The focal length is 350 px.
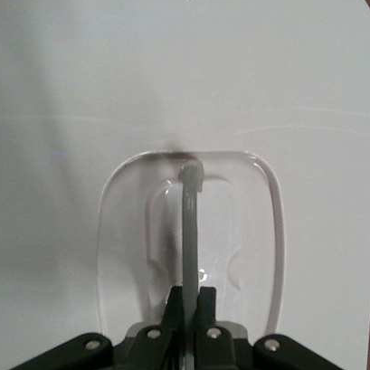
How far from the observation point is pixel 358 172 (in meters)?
0.209

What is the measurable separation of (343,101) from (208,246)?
117 mm

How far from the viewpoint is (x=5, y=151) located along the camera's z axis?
0.517 ft

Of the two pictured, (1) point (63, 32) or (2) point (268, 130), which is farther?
(2) point (268, 130)

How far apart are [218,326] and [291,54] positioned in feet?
0.489

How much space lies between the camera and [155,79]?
17.0 cm

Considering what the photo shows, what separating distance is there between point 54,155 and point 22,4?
6.2 centimetres

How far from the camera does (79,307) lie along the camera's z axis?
17.3cm

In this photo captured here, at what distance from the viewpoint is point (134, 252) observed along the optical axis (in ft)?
0.566

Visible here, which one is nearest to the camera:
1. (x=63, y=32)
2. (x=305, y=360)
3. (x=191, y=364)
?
(x=305, y=360)

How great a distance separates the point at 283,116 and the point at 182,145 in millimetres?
61

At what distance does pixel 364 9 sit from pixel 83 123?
18.4 centimetres

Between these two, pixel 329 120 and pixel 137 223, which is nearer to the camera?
pixel 137 223

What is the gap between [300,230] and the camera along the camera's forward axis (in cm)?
20.2

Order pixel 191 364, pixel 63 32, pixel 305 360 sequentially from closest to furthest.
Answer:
1. pixel 305 360
2. pixel 191 364
3. pixel 63 32

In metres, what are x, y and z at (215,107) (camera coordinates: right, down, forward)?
(0.016, -0.039, 0.180)

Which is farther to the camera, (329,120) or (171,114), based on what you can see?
(329,120)

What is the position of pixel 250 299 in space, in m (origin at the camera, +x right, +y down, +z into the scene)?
(0.037, 0.065, 0.194)

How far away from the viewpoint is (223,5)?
178 millimetres

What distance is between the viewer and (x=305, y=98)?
0.195 m

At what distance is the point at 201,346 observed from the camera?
10.8 cm

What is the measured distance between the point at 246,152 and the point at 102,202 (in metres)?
0.078

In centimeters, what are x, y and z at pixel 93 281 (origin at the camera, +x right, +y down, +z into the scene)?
(-4.4, 4.7, 17.3)
